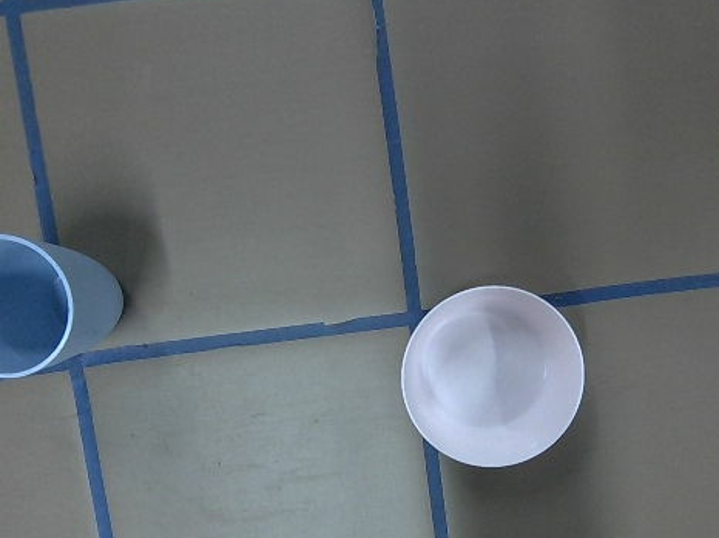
<question>Estimate the pale pink bowl's real width, not how big it looks in the image.</question>
<answer>~0.121m</answer>
<question>What's the camera's distance to the pale pink bowl?</question>
<answer>~0.505m</answer>
